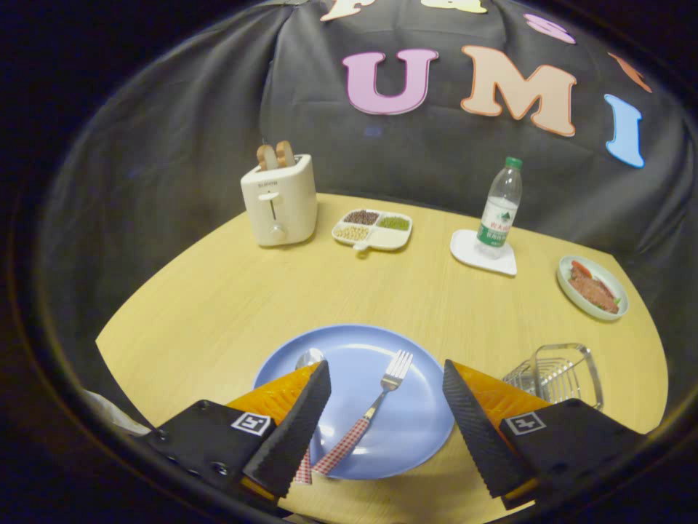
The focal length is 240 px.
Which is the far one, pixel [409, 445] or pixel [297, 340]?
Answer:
It would be pixel [297, 340].
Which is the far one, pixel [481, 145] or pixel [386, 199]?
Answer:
It would be pixel [386, 199].
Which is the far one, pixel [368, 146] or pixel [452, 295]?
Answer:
It would be pixel [368, 146].
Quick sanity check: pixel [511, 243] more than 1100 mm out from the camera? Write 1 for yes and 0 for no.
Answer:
0
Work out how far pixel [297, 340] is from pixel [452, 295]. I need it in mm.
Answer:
I'd say 238 mm.
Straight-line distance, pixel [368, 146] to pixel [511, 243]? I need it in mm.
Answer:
approx 517 mm
